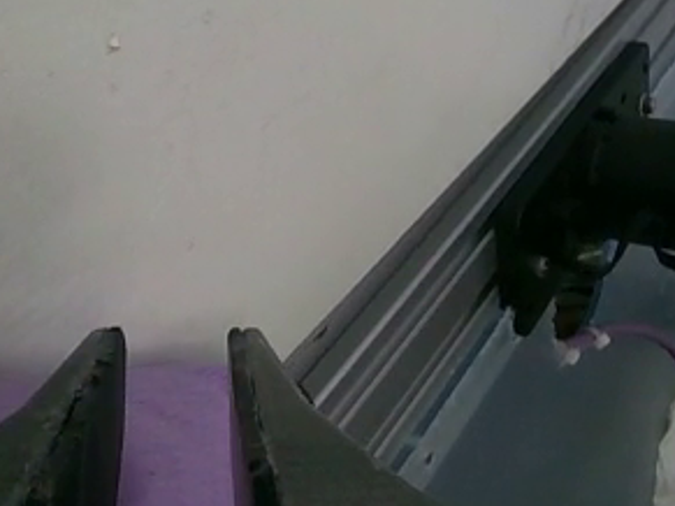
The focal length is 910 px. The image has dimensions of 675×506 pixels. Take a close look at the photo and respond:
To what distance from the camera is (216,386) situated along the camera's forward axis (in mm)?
223

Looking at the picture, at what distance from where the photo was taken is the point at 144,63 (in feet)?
0.65

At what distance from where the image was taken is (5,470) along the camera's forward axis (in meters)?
0.09

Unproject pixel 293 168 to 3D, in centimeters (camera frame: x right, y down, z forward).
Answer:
(-1.3, -2.4, 25.9)

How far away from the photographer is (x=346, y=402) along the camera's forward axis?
12.05 inches

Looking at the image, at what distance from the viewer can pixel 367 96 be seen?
0.945 feet

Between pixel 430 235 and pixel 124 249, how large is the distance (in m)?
0.17

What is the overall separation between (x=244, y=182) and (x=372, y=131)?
2.73 inches

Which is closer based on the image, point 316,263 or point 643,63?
point 316,263

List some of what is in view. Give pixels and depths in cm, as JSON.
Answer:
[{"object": "aluminium rail", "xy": [418, 298], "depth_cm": 34.2}]

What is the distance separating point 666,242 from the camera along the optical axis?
451mm

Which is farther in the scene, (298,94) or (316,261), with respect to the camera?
(316,261)

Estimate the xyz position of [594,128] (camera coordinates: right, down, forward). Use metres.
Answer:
(0.123, -0.061, 0.450)

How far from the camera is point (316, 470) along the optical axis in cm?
8.9

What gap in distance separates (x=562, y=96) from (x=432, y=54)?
134 mm

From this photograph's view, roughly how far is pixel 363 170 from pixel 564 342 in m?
0.26

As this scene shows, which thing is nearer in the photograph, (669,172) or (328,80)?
(328,80)

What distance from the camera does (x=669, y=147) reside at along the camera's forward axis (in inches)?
17.28
